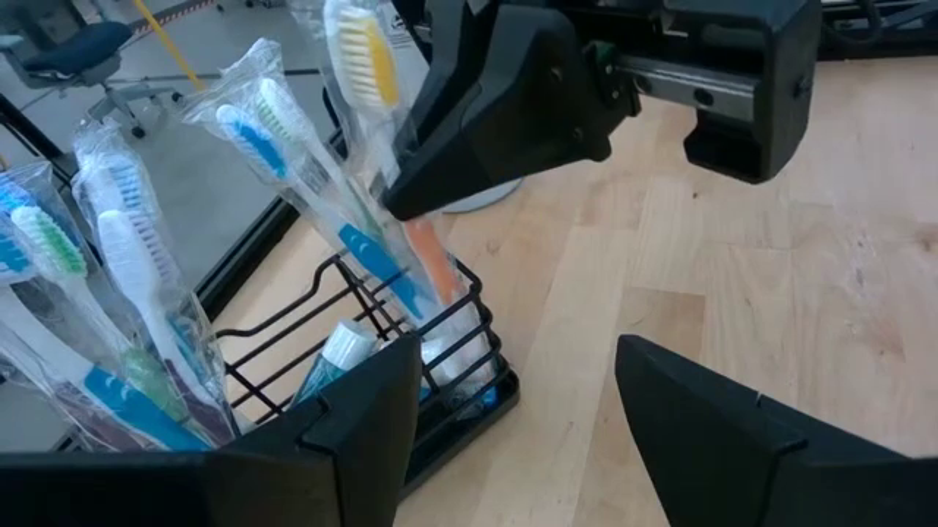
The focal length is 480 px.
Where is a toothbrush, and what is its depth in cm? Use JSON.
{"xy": [245, 132], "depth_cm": 17.0}
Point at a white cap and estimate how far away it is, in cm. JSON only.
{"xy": [349, 344], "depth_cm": 23.5}
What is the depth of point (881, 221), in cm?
29.1
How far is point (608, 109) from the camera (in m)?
0.16
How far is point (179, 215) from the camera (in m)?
2.12
